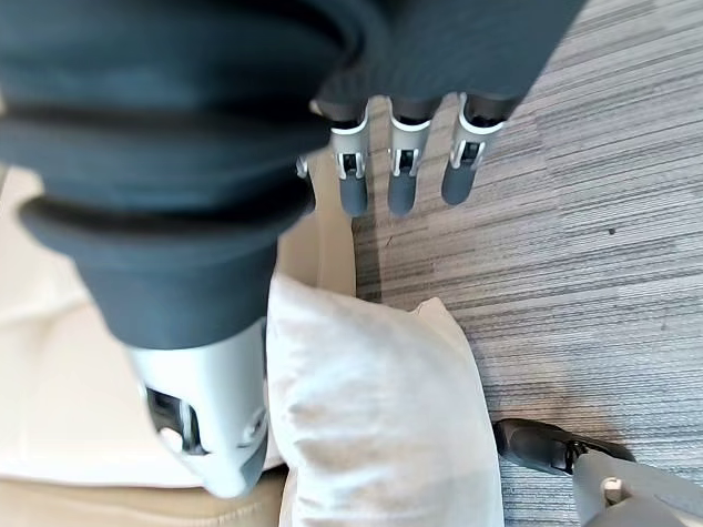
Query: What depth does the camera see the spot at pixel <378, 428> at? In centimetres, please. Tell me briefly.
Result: About 31.0 cm from the camera.
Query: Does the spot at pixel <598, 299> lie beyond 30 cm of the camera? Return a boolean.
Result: True
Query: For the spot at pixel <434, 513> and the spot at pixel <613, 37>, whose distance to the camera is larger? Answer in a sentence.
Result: The spot at pixel <613, 37> is deeper.
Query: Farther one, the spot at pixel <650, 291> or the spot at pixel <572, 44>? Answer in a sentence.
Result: The spot at pixel <572, 44>, it's more distant.
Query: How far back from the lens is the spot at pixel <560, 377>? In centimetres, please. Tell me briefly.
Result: Close to 55.6 cm.
